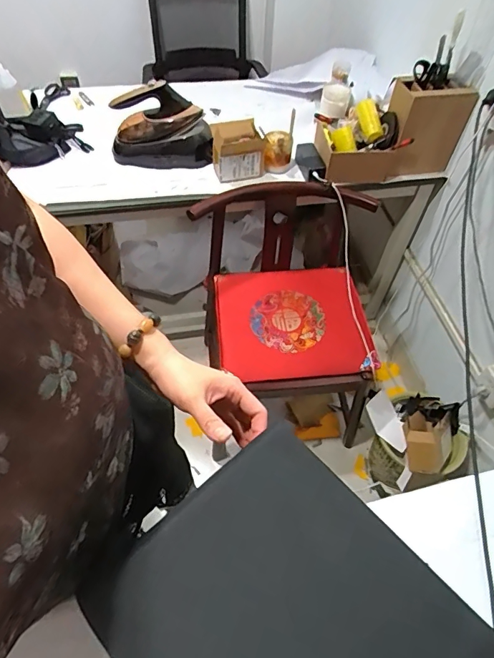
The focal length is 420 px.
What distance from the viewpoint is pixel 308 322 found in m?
1.258

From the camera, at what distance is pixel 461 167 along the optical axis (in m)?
1.053

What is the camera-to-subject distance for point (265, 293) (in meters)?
1.352

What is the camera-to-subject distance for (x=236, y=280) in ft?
4.555

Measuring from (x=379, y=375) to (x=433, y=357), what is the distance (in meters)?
0.204

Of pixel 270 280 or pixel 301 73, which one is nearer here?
pixel 270 280

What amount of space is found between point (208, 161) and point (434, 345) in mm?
985

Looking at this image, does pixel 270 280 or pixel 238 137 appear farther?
pixel 270 280

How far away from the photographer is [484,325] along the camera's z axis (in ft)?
4.080

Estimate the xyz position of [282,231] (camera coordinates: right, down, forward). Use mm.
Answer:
(109, -302, 1296)

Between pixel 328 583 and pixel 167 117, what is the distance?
1.249 m

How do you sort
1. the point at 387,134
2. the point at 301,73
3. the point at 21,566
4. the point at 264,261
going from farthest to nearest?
the point at 301,73, the point at 264,261, the point at 387,134, the point at 21,566

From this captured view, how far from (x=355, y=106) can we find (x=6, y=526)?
1.286 meters

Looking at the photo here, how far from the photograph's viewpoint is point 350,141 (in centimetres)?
112.2

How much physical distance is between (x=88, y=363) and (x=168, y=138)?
3.765ft

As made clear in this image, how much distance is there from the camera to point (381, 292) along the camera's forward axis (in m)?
1.677

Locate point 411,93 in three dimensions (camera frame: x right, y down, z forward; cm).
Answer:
(42.0, -60.3, 107.2)

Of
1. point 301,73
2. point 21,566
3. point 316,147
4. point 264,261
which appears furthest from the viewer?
point 301,73

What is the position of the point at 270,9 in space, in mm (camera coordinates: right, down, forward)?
(113, -1559, 2046)

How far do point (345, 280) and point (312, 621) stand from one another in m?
1.068

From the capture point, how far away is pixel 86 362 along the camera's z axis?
27.8 centimetres

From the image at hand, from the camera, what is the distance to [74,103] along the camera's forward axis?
144.6 centimetres

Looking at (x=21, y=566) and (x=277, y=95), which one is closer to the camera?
(x=21, y=566)
